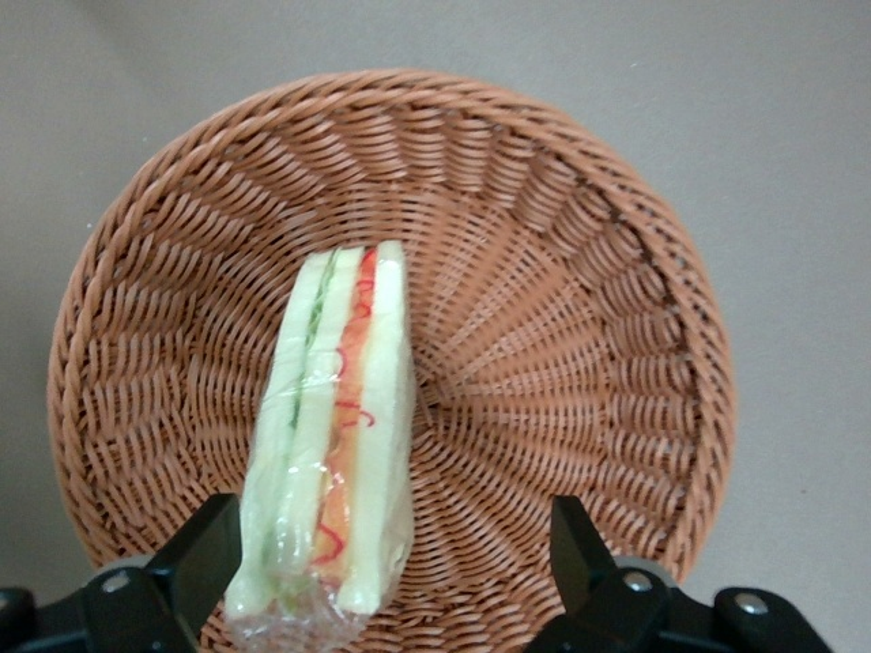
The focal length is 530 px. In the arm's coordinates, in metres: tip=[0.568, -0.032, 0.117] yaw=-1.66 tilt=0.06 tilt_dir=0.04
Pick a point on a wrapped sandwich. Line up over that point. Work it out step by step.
Wrapped sandwich: pixel (340, 436)
Going straight down, the gripper lands at: (405, 474)
Gap right in the image ≈ -0.022 m
Gap up in the image ≈ 0.016 m
Image right, in the arm's axes = (cos(yaw), sin(yaw)) = (cos(-1.66), sin(-1.66)) = (-0.089, -0.996)
Image up, in the arm's axes = (-sin(yaw), cos(yaw)) = (0.996, -0.089)
Move = gap right × image right + gap up × image up = -0.022 × (-0.089, -0.996) + 0.016 × (0.996, -0.089) = (0.018, 0.020) m
Target = tip + move = (0.568, -0.032) + (0.018, 0.020) = (0.586, -0.012) m
Length of the move = √(0.018² + 0.020²) = 0.027 m
Already lined up (within 0.02 m)? 0.027 ≥ 0.02, so no
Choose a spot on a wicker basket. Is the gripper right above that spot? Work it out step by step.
Wicker basket: pixel (599, 355)
Going straight down, the gripper lands at: (405, 474)
Gap right in the image ≈ 0.092 m
Gap up in the image ≈ 0.030 m
Image right, in the arm's axes = (cos(yaw), sin(yaw)) = (cos(-1.66), sin(-1.66)) = (-0.089, -0.996)
Image up, in the arm's axes = (-sin(yaw), cos(yaw)) = (0.996, -0.089)
Move = gap right × image right + gap up × image up = 0.092 × (-0.089, -0.996) + 0.030 × (0.996, -0.089) = (0.022, -0.094) m
Target = tip + move = (0.568, -0.032) + (0.022, -0.094) = (0.590, -0.126) m
Length of the move = √(0.022² + (-0.094)²) = 0.097 m
Lined up (within 0.02 m)? 0.097 ≥ 0.02, so no
